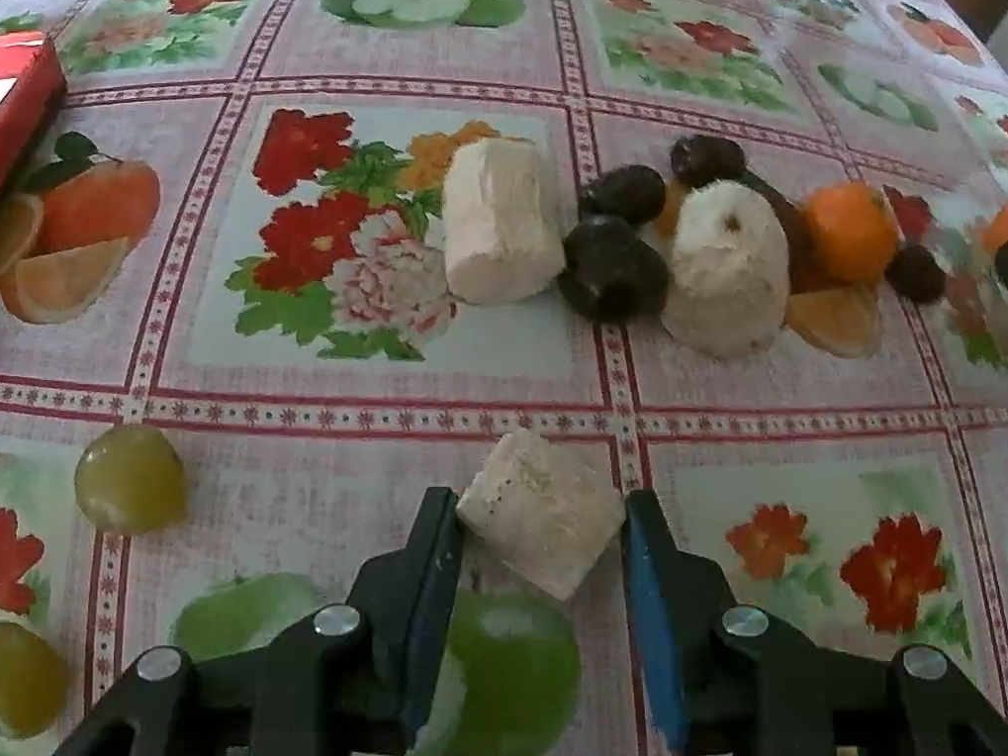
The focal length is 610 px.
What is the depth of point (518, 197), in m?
0.143
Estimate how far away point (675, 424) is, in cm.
14.9
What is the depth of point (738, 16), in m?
0.278
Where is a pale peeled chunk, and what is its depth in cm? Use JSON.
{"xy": [726, 302], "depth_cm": 14.4}
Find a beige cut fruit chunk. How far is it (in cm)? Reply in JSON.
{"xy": [539, 508], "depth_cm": 10.9}
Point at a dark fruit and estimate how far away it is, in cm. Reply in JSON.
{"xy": [610, 280], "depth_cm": 14.5}
